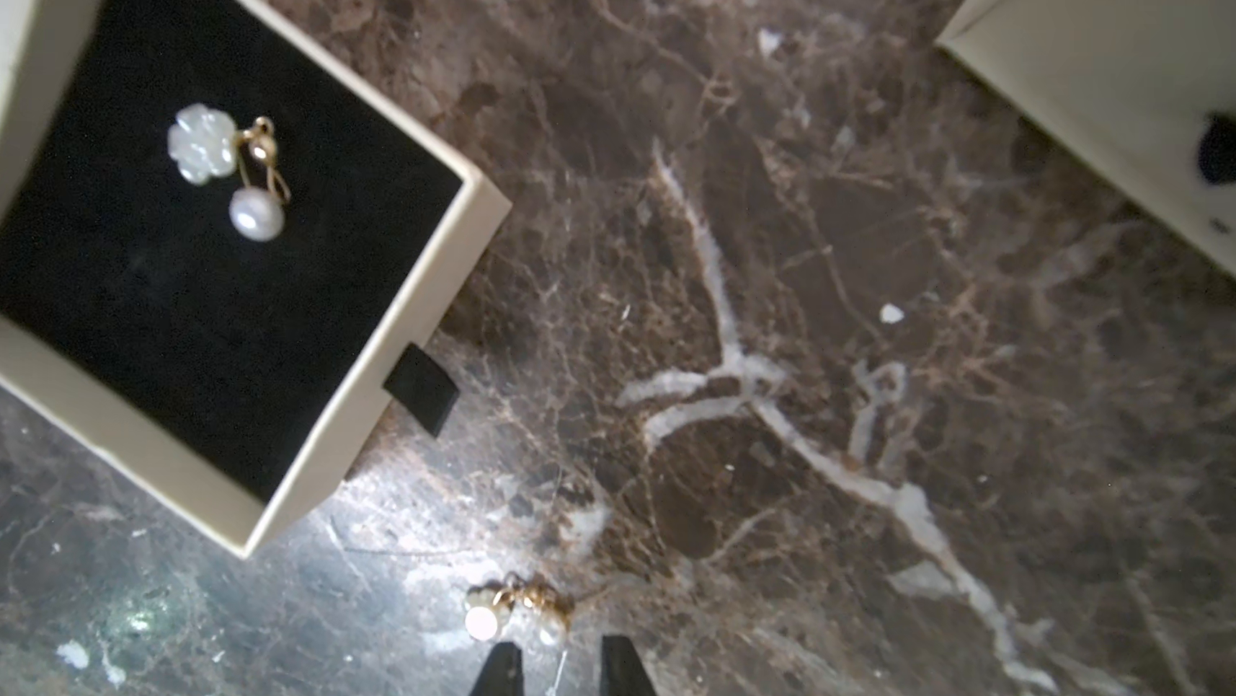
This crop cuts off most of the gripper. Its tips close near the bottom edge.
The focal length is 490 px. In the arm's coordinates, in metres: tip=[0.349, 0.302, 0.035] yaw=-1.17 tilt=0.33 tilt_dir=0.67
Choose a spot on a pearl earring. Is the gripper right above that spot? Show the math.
Pearl earring: pixel (209, 147)
Spot straight below the gripper: (571, 603)
Offset right in the image ≈ -0.061 m
Offset up in the image ≈ 0.090 m
Image right, in the arm's axes = (cos(yaw), sin(yaw)) = (cos(-1.17), sin(-1.17)) = (0.390, -0.921)
Image up, in the arm's axes = (-sin(yaw), cos(yaw)) = (0.921, 0.390)
Move = offset right × image right + offset up × image up = -0.061 × (0.390, -0.921) + 0.090 × (0.921, 0.390) = (0.059, 0.091) m
Goal = tip + move = (0.349, 0.302) + (0.059, 0.091) = (0.408, 0.393) m
Distance to move = √(0.059² + 0.091²) = 0.108 m
Lined up (within 0.02 m)? 0.108 ≥ 0.02, so no
